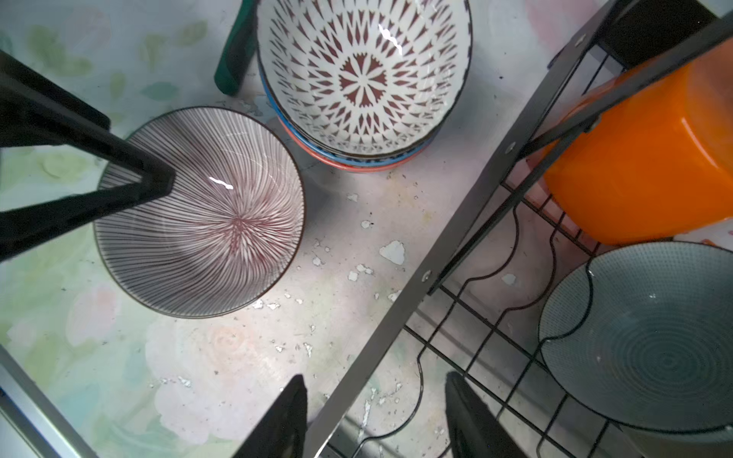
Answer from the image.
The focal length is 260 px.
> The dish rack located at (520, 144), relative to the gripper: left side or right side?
Right
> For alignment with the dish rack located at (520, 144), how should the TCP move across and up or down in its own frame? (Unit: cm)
9.1 cm right / 6.6 cm up
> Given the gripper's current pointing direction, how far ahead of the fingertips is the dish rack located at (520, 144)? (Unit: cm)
About 10.1 cm
